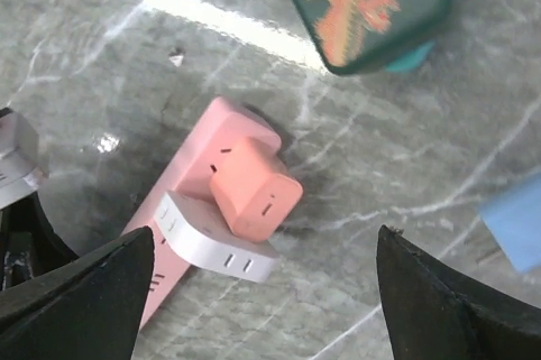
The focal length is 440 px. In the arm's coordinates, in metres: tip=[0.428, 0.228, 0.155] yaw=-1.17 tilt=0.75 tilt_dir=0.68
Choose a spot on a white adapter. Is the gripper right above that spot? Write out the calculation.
White adapter: at (211, 236)
Where the gripper would land: (326, 178)
Gap right in the picture: about -0.042 m
Gap up in the picture: about -0.017 m
Picture right, in the arm's axes = (cos(yaw), sin(yaw)) = (cos(-1.17), sin(-1.17)) = (0.390, -0.921)
Picture up, in the arm's axes = (-sin(yaw), cos(yaw)) = (0.921, 0.390)
Move = gap right * picture right + gap up * picture up = -0.042 * (0.390, -0.921) + (-0.017) * (0.921, 0.390) = (-0.032, 0.032) m
Target = tip + move = (0.428, 0.228) + (-0.032, 0.032) = (0.396, 0.260) m
Distance to move = sqrt((-0.032)^2 + 0.032^2) = 0.045 m
Lined up (within 0.02 m)? 0.045 >= 0.02, so no
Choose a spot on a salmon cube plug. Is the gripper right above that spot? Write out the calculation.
Salmon cube plug: at (256, 190)
Where the gripper would land: (326, 178)
Gap right in the picture: about -0.026 m
Gap up in the picture: about 0.002 m
Picture right, in the arm's axes = (cos(yaw), sin(yaw)) = (cos(-1.17), sin(-1.17)) = (0.390, -0.921)
Picture up, in the arm's axes = (-sin(yaw), cos(yaw)) = (0.921, 0.390)
Move = gap right * picture right + gap up * picture up = -0.026 * (0.390, -0.921) + 0.002 * (0.921, 0.390) = (-0.008, 0.025) m
Target = tip + move = (0.428, 0.228) + (-0.008, 0.025) = (0.420, 0.253) m
Distance to move = sqrt((-0.008)^2 + 0.025^2) = 0.026 m
Lined up (within 0.02 m)? 0.026 >= 0.02, so no
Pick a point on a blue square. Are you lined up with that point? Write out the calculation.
Blue square: at (535, 220)
Where the gripper would land: (326, 178)
Gap right in the picture: about 0.117 m
Gap up in the picture: about -0.015 m
Picture right, in the arm's axes = (cos(yaw), sin(yaw)) = (cos(-1.17), sin(-1.17)) = (0.390, -0.921)
Picture up, in the arm's axes = (-sin(yaw), cos(yaw)) = (0.921, 0.390)
Move = gap right * picture right + gap up * picture up = 0.117 * (0.390, -0.921) + (-0.015) * (0.921, 0.390) = (0.032, -0.114) m
Target = tip + move = (0.428, 0.228) + (0.032, -0.114) = (0.460, 0.114) m
Distance to move = sqrt(0.032^2 + (-0.114)^2) = 0.118 m
Lined up (within 0.02 m)? 0.118 >= 0.02, so no
